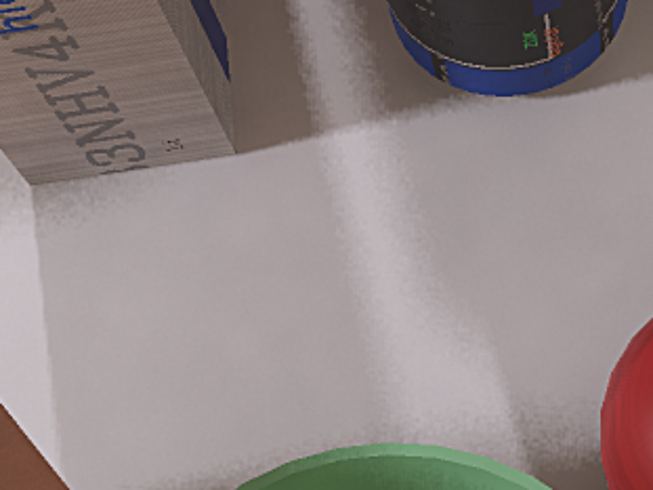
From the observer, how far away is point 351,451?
1.349 feet

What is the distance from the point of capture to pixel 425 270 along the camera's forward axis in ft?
1.54

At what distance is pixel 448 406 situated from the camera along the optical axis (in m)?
0.45

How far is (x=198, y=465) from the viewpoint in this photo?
18.06 inches

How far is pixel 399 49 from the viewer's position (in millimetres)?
496

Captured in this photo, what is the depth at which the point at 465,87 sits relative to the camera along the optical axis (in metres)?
0.48

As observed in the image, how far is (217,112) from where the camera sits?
0.47 metres
